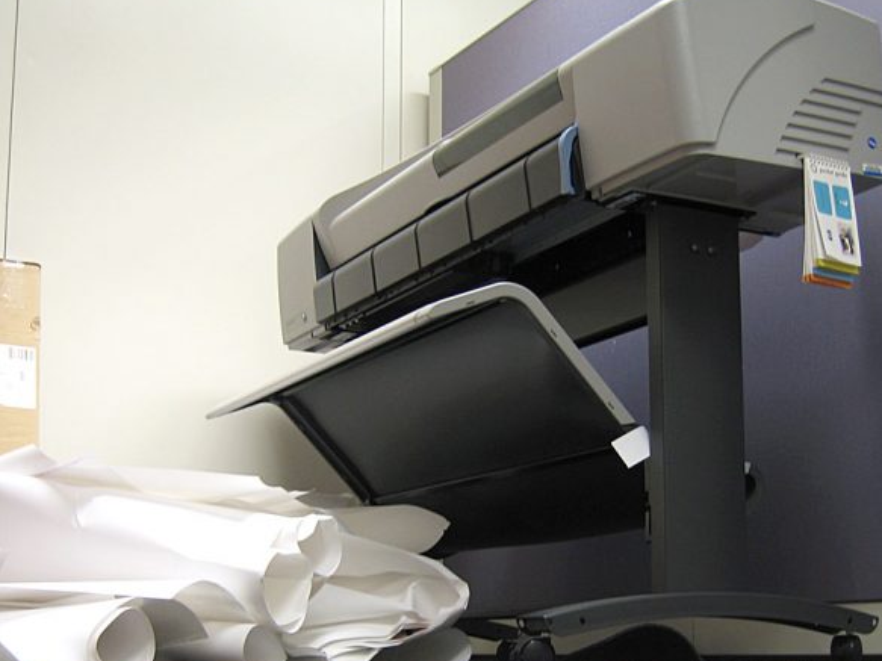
Question: how far away is the hanging brochure at pixel x=829, y=224 from the camera in this shot
A) 4.98 m
B) 2.95 m
Answer: B)

Question: the cardboard box at pixel x=8, y=359 further from lens than the printer stand at pixel x=689, y=456
A) Yes
B) No
Answer: A)

Question: Please tell me the depth of the spot at x=316, y=138 as seen from the camera.
A) 7.37 m
B) 1.74 m
C) 2.82 m
D) 4.56 m
Answer: D)

Question: In terms of depth, which comes first from the camera: the gray printer housing at pixel x=601, y=156 or the spot at x=375, y=44?
A) the spot at x=375, y=44
B) the gray printer housing at pixel x=601, y=156
Answer: B)

Question: What's the depth of the spot at x=254, y=186 in this frame?
A) 8.76 m
B) 3.17 m
C) 4.45 m
D) 6.24 m
Answer: C)

Question: distance from the gray printer housing at pixel x=601, y=156 to the spot at x=375, y=44?
A) 3.60 m
B) 0.93 m
C) 1.83 m
Answer: C)

Question: How far into the scene is the spot at x=866, y=77, counting from the camera?
A) 1.42 m
B) 3.06 m
Answer: B)

